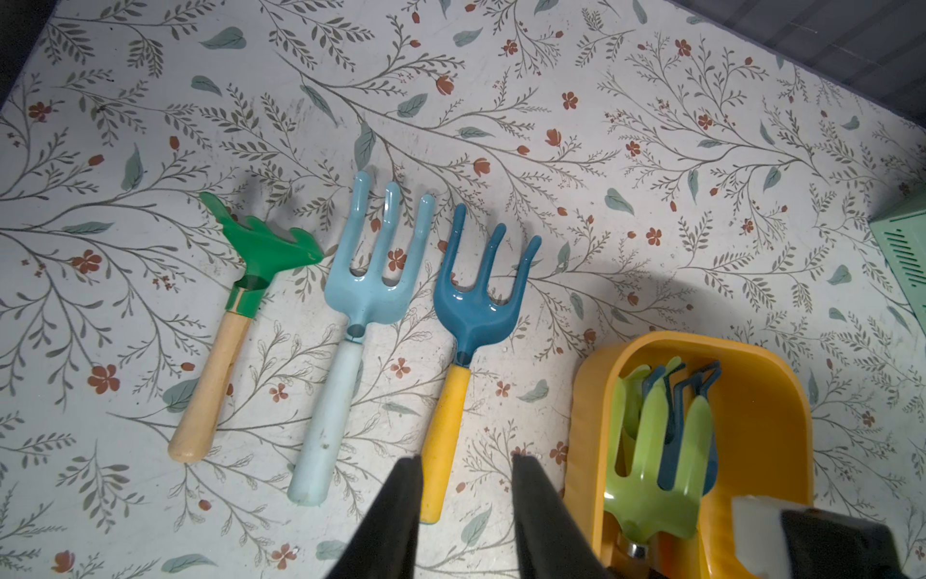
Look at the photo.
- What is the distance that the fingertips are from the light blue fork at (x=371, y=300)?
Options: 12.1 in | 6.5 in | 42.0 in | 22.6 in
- 6.5 in
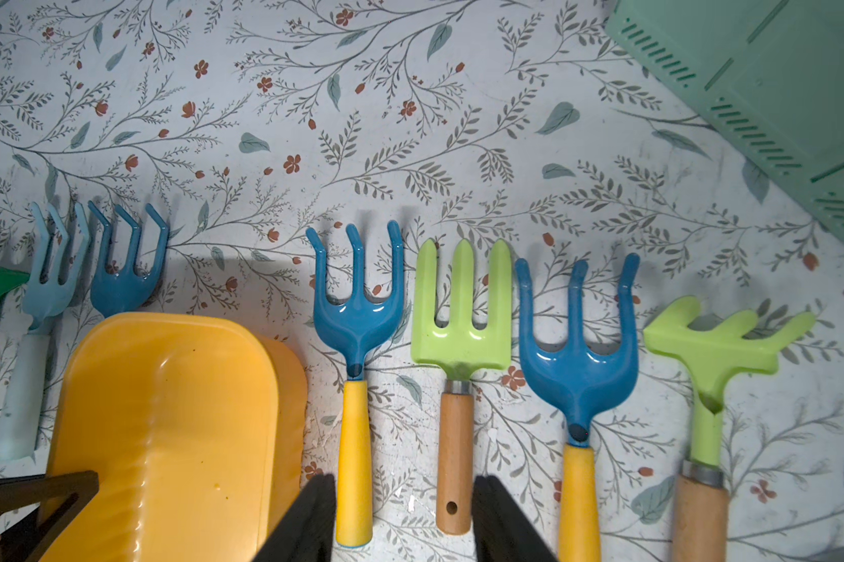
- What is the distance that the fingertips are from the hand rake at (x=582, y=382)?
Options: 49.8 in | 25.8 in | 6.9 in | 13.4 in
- 6.9 in
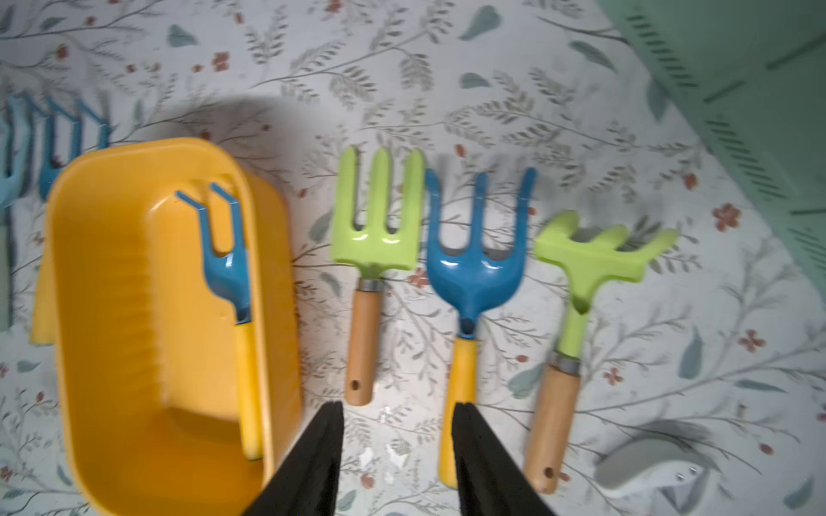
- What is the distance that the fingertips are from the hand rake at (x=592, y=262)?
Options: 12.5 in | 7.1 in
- 7.1 in
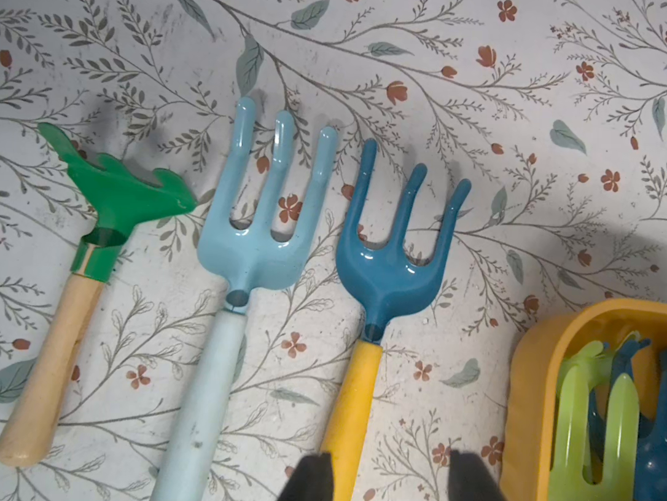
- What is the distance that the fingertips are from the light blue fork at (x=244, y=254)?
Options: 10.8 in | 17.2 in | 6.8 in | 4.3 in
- 6.8 in
